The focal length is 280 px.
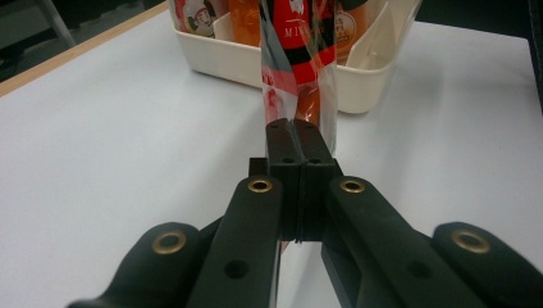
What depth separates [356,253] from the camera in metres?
0.059

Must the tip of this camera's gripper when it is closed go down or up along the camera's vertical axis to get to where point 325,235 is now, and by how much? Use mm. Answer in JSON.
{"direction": "down", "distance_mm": 30}

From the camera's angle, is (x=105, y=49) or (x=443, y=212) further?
(x=105, y=49)

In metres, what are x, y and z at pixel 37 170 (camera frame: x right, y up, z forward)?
(-0.193, -0.013, 0.228)

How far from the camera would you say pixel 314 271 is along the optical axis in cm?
16.8

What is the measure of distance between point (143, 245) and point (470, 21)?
0.514 meters

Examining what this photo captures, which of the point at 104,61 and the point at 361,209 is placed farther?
the point at 104,61

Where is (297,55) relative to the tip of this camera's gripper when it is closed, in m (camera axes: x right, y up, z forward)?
(0.006, 0.036, 0.008)

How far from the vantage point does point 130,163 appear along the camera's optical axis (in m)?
0.230

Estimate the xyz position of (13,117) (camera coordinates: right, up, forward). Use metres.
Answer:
(-0.258, 0.037, 0.276)

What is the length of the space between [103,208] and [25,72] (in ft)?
0.950

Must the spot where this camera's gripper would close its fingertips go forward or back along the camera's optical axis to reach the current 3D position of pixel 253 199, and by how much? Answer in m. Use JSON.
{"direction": "back", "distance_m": 0.036}

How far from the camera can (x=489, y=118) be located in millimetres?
257

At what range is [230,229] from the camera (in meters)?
0.061

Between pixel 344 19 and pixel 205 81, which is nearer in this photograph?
pixel 344 19

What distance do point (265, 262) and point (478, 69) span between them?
370mm

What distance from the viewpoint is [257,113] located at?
0.269 m

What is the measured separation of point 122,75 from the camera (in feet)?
1.063

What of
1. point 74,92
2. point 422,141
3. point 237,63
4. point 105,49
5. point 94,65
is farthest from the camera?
point 105,49

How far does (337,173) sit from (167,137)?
19.9cm

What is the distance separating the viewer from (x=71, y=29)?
193.5 centimetres

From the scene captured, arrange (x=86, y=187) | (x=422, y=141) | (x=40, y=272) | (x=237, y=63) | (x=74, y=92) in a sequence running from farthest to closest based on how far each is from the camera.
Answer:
(x=74, y=92) → (x=237, y=63) → (x=422, y=141) → (x=86, y=187) → (x=40, y=272)

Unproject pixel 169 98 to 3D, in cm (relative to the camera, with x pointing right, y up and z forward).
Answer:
(-10.6, 5.9, 29.0)

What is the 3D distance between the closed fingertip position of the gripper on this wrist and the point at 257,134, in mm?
144

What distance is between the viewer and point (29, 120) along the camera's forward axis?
0.890ft

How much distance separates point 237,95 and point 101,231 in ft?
0.565

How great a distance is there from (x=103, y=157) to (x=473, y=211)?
291 mm
